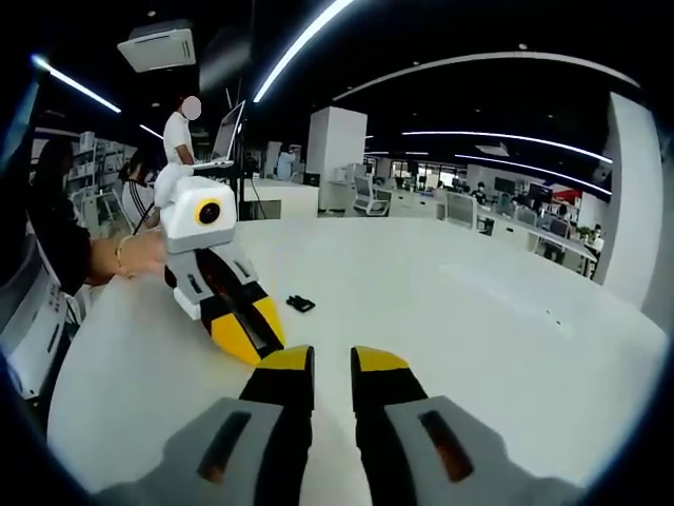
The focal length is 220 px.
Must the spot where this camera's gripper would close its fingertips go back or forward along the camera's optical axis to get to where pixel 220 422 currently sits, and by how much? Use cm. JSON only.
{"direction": "back", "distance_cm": 8.1}

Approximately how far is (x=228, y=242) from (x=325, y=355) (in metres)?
0.152

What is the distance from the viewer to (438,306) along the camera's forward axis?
268 mm

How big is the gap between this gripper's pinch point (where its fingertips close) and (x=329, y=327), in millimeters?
92

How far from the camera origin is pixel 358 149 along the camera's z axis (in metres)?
4.765

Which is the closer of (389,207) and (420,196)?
(420,196)

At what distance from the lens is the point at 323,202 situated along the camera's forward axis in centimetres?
479.8

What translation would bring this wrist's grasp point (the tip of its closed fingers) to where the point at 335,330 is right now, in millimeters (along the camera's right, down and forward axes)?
(-12, 23, 84)

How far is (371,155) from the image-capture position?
18.180 ft

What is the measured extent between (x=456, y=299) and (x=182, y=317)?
1.159ft

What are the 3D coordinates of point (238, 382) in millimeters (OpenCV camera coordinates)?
(-73, 98, 134)

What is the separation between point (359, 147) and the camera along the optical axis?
4765 mm

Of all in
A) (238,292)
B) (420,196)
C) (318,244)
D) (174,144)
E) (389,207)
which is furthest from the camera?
(389,207)

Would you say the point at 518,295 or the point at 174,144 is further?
the point at 174,144

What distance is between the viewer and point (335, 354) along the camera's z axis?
179 mm

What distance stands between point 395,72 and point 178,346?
12.510ft

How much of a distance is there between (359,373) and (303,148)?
5821mm

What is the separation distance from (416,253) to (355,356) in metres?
0.422

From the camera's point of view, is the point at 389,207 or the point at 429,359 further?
the point at 389,207

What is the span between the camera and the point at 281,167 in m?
4.273

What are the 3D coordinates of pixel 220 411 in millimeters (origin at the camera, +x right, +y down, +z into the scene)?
(-37, 52, 51)

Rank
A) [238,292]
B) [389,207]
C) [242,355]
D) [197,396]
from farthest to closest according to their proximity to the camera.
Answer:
[389,207] → [238,292] → [242,355] → [197,396]

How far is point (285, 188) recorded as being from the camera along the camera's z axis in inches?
80.24

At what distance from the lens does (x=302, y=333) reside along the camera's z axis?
20.1 centimetres

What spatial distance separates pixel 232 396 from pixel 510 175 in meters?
5.454

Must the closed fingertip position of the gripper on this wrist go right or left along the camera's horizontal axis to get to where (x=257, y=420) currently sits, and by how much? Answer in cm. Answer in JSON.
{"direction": "left", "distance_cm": 3.6}

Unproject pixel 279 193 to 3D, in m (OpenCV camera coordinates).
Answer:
(-0.535, -0.556, 2.020)
